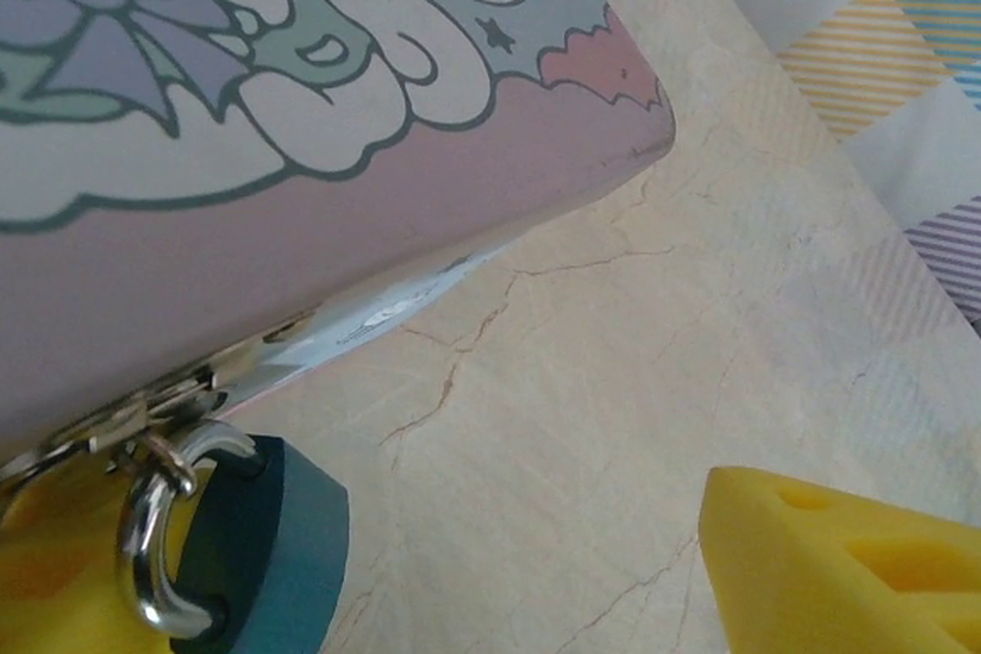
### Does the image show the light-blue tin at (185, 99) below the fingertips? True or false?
False

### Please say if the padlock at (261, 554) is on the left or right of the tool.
left

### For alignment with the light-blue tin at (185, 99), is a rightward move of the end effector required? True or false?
False

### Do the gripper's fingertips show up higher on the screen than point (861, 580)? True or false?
True

